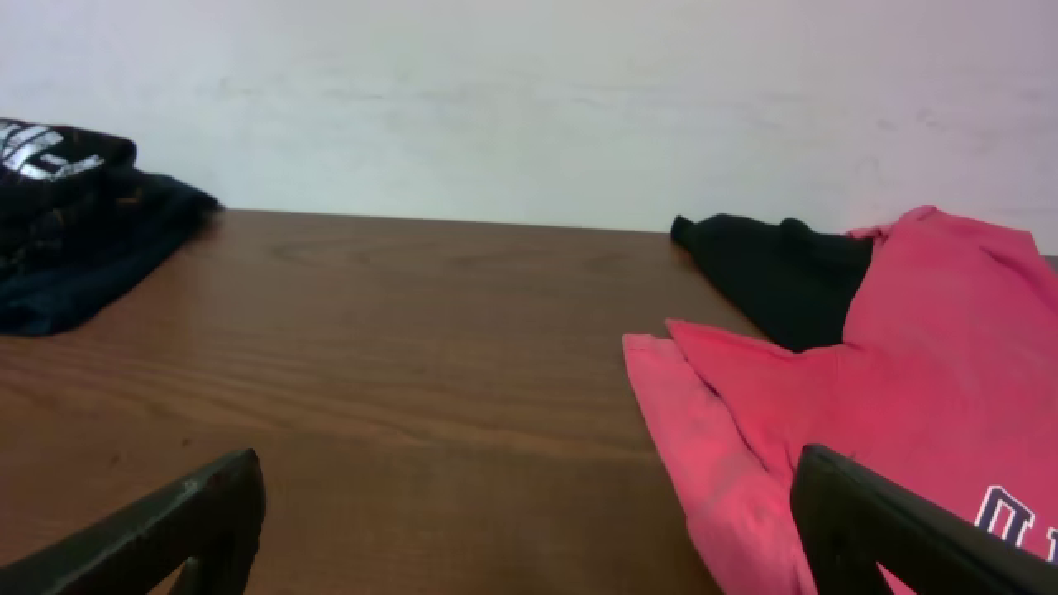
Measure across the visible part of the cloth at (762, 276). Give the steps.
Real span ≈ 14.5 cm
Edges: (693, 258), (851, 300)
Apparent span = √((851 − 693)² + (300 − 258)²) = 163 px
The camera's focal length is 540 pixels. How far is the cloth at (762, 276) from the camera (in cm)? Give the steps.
Depth = focal length × real span / apparent span = 540 × 14.5 / 163 = 48.0 cm
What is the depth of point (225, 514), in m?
0.085
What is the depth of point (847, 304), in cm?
43.9
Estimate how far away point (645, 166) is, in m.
0.569
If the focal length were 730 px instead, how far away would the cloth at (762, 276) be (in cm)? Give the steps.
Depth = focal length × real span / apparent span = 730 × 14.5 / 163 = 64.9 cm
